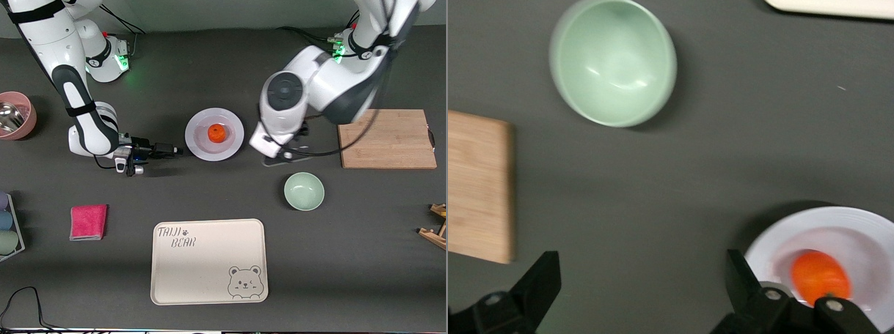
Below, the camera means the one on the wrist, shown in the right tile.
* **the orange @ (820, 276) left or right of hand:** right
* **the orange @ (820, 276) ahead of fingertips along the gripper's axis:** 0.191 metres
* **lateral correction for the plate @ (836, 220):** right
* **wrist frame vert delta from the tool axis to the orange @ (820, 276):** down: 0.103 metres
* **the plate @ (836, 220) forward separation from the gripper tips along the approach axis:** 0.196 metres
